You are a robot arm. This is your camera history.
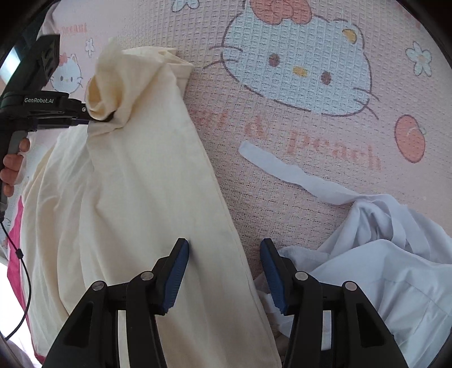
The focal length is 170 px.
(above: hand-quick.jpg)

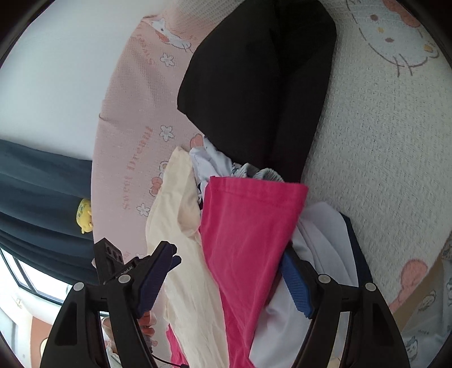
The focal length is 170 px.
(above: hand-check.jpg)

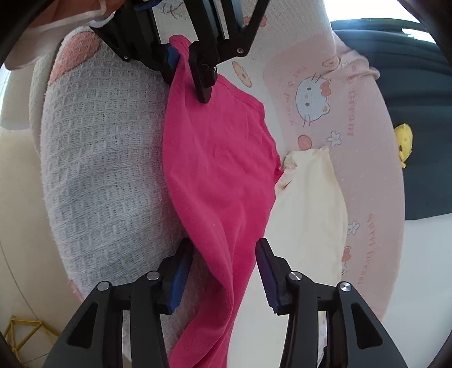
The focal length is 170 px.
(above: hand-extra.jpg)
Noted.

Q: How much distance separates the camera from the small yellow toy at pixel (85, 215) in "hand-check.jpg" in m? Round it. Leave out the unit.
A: 0.63
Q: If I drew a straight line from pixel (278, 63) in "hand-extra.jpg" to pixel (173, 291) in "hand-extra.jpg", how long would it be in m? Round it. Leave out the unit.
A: 0.49
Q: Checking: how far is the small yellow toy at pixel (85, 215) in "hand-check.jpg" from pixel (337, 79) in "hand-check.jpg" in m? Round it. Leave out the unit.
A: 0.96
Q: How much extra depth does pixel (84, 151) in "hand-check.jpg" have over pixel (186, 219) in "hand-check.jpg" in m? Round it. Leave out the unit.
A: 0.20
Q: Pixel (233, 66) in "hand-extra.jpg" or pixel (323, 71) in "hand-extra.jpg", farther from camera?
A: pixel (323, 71) in "hand-extra.jpg"
